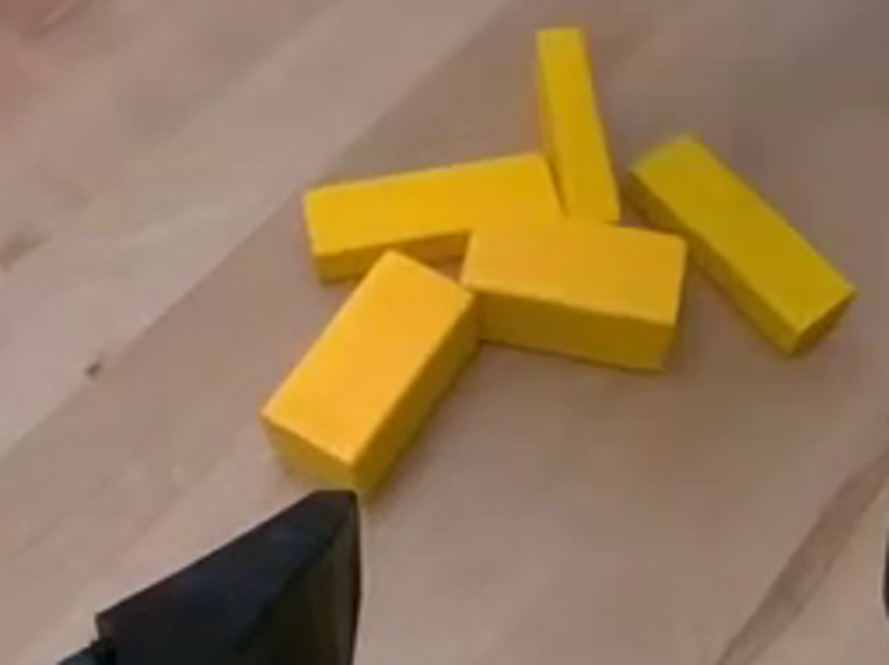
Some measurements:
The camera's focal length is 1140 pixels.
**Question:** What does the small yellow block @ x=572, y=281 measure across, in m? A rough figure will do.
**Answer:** 0.04 m

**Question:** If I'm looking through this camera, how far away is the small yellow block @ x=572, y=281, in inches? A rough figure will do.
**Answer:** 12 in

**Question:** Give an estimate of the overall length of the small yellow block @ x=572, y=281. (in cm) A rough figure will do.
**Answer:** 6 cm

